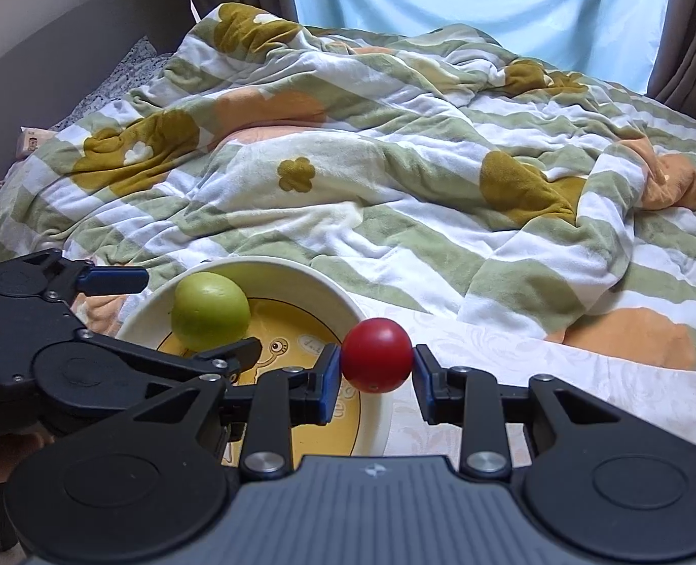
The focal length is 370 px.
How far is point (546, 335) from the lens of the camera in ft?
1.220

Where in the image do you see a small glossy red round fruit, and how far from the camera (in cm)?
(377, 355), 12.9 cm

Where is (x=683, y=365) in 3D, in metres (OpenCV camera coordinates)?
(0.387, 0.105, 0.301)

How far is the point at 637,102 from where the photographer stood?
69.1cm

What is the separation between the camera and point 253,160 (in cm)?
60.5

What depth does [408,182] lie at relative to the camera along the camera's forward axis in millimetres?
569

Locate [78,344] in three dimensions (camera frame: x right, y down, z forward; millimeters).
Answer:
(-114, 27, 128)

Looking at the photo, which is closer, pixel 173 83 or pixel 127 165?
pixel 127 165

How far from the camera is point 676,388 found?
19.3 centimetres

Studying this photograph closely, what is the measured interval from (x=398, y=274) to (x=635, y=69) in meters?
1.200

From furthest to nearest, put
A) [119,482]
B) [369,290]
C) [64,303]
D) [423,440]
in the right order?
[369,290], [423,440], [64,303], [119,482]

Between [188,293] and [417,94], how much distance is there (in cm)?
63.3

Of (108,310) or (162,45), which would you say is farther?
(162,45)

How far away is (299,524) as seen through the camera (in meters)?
0.045

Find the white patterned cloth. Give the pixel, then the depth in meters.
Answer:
(652, 395), 0.193 meters

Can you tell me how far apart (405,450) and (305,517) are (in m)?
0.173

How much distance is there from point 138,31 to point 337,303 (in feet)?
4.311

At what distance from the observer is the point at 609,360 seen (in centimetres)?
22.7

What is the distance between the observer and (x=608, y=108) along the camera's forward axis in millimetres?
645
